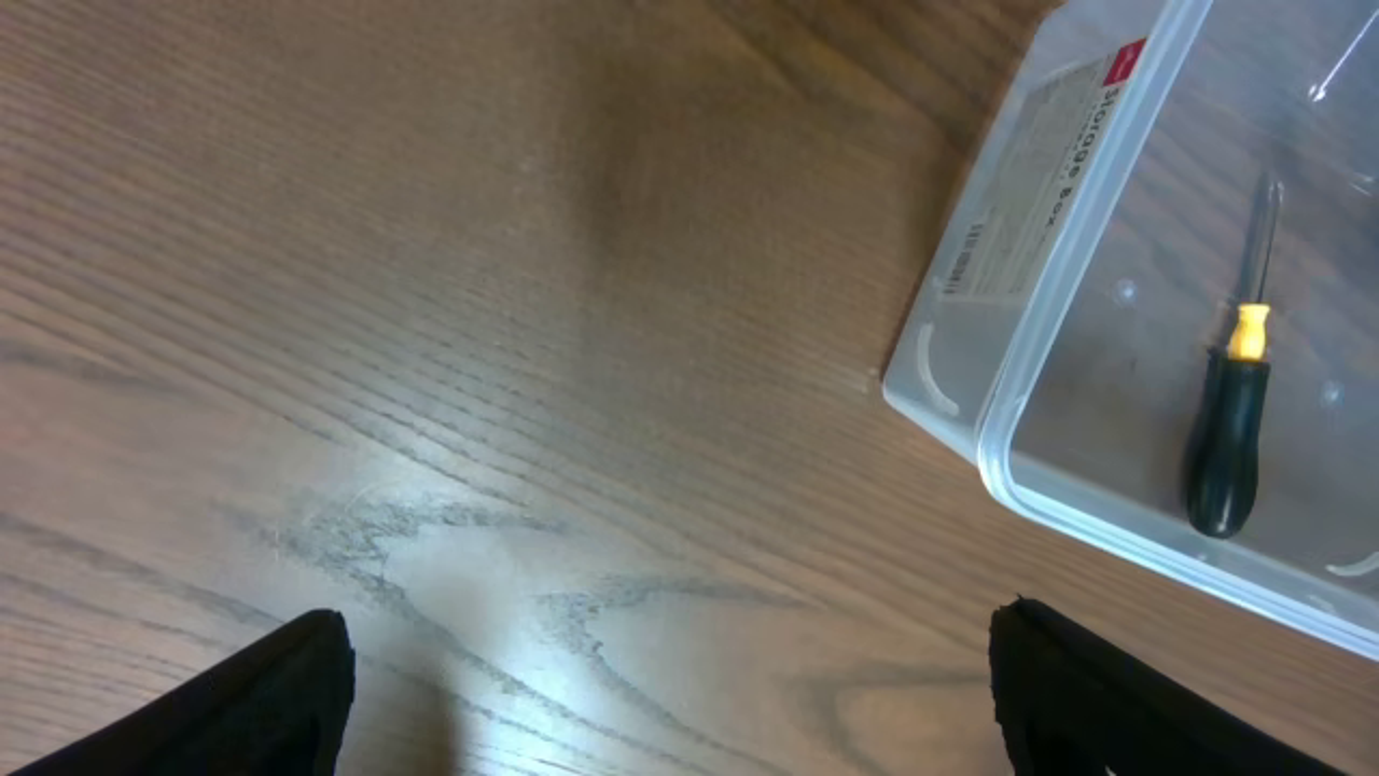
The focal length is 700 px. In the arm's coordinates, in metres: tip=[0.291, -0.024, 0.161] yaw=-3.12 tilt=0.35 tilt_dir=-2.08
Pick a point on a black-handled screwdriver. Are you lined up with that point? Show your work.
Black-handled screwdriver: pixel (1222, 464)
Going straight down, the gripper lands at: (609, 407)
Gap right in the image ≈ 0.257 m
Gap up in the image ≈ -0.028 m
Image right, in the arm's axes = (cos(yaw), sin(yaw)) = (cos(-3.12), sin(-3.12)) = (-1.000, -0.022)
Image up, in the arm's axes = (-sin(yaw), cos(yaw)) = (0.022, -1.000)
Move = gap right × image right + gap up × image up = 0.257 × (-1.000, -0.022) + (-0.028) × (0.022, -1.000) = (-0.258, 0.022) m
New position = tip + move = (0.291, -0.024) + (-0.258, 0.022) = (0.033, -0.002) m
Distance to move = √((-0.258)² + 0.022²) = 0.259 m
Lined up (within 0.02 m)? 0.259 ≥ 0.02, so no
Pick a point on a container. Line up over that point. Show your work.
Container: pixel (1112, 330)
Going straight down, the gripper lands at: (609, 407)
Gap right in the image ≈ 0.210 m
Gap up in the image ≈ 0.028 m
Image right, in the arm's axes = (cos(yaw), sin(yaw)) = (cos(-3.12), sin(-3.12)) = (-1.000, -0.022)
Image up, in the arm's axes = (-sin(yaw), cos(yaw)) = (0.022, -1.000)
Move = gap right × image right + gap up × image up = 0.210 × (-1.000, -0.022) + 0.028 × (0.022, -1.000) = (-0.209, -0.033) m
New position = tip + move = (0.291, -0.024) + (-0.209, -0.033) = (0.082, -0.057) m
Distance to move = √((-0.209)² + (-0.033)²) = 0.212 m
Lined up before moving (within 0.02 m)? 0.212 ≥ 0.02, so no
